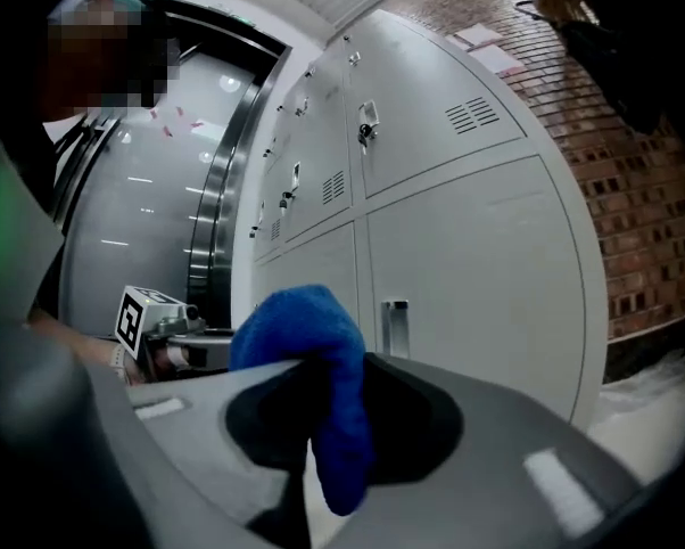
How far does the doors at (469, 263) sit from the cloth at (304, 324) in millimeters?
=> 187 millimetres.
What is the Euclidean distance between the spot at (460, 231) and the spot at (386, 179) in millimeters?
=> 151 millimetres.
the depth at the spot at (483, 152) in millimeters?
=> 152 millimetres.
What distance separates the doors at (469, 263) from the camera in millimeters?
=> 169 millimetres.
